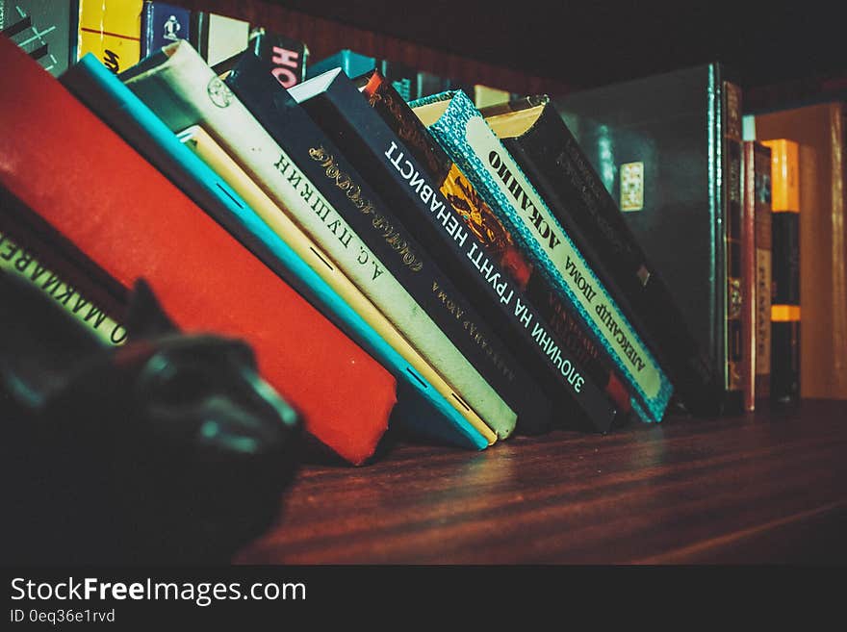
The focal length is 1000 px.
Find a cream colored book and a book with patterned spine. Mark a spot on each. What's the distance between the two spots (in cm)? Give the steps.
Cream colored book: pixel (305, 205), depth ≈ 41.3 cm
Book with patterned spine: pixel (544, 240), depth ≈ 49.4 cm
Offset in the image plane ≈ 10.9 cm
Depth offset = 49.4 - 41.3 = 8.1 cm
Distance = √(offset in the image plane² + depth offset²) = √(10.9² + 8.1²) = 13.6 cm
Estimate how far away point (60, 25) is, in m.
0.527
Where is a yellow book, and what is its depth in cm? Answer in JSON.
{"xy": [320, 264], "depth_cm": 41.5}
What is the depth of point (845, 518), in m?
0.357
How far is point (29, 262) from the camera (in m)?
0.358
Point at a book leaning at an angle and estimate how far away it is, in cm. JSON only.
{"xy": [272, 244], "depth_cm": 39.7}
